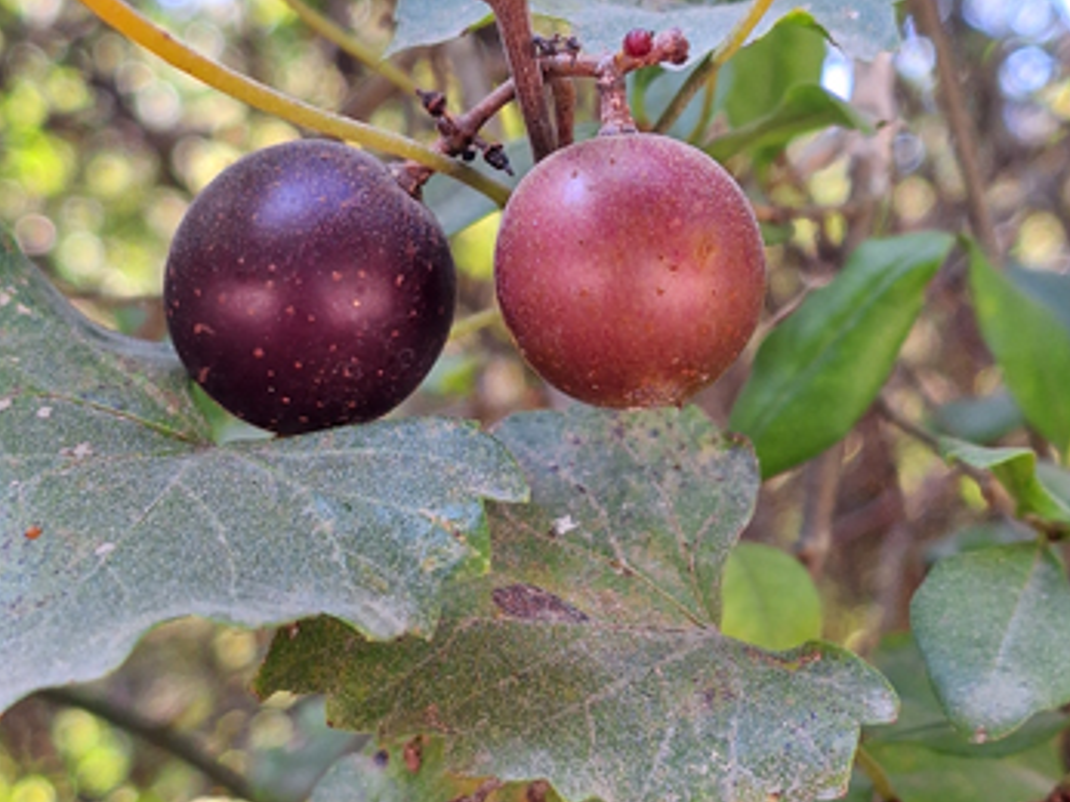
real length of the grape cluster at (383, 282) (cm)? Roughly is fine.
4
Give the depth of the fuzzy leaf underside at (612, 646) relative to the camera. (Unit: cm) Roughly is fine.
15
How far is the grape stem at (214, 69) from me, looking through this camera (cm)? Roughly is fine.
14
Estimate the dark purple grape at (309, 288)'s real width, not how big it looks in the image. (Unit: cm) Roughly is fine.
2
